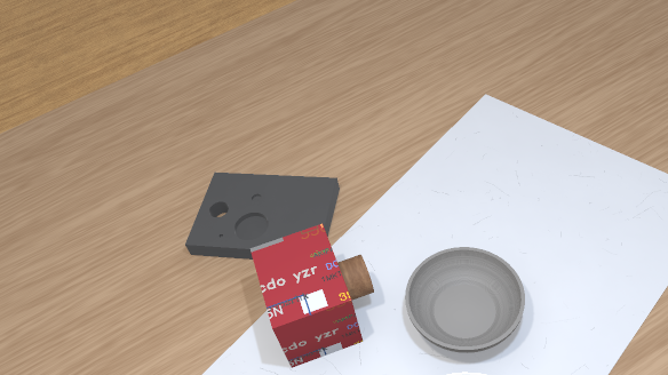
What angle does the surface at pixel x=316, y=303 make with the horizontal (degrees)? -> 0°
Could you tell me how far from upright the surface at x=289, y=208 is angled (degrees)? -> 90°
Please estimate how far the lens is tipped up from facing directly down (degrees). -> 42°
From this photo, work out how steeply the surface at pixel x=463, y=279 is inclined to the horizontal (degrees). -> 30°
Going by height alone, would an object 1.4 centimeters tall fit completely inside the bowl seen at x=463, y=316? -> Yes
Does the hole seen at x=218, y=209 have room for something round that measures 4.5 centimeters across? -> No
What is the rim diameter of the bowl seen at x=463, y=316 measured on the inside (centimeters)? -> 9.8 centimeters
